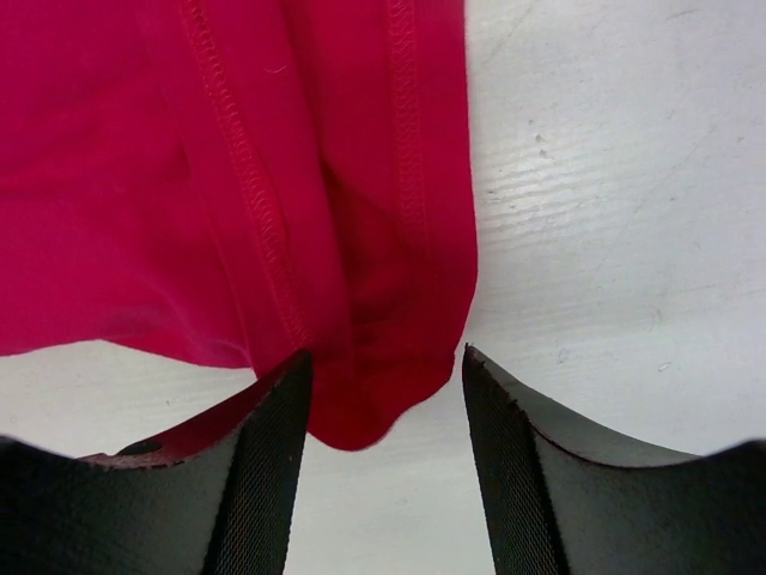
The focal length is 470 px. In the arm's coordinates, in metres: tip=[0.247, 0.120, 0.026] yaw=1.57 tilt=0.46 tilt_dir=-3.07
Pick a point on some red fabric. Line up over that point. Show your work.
Red fabric: pixel (235, 176)
Going straight down, the gripper lands at: (390, 330)
Offset right in the image ≈ -0.044 m
Offset up in the image ≈ 0.053 m
Image right, in the arm's axes = (cos(yaw), sin(yaw)) = (cos(1.57), sin(1.57)) = (0.001, 1.000)
Image up, in the arm's axes = (-sin(yaw), cos(yaw)) = (-1.000, 0.001)
Move = offset right × image right + offset up × image up = -0.044 × (0.001, 1.000) + 0.053 × (-1.000, 0.001) = (-0.053, -0.044) m
New position = tip + move = (0.247, 0.120) + (-0.053, -0.044) = (0.194, 0.076) m
Length of the move = √((-0.053)² + (-0.044)²) = 0.069 m
Already lined up (within 0.02 m)? 0.069 ≥ 0.02, so no
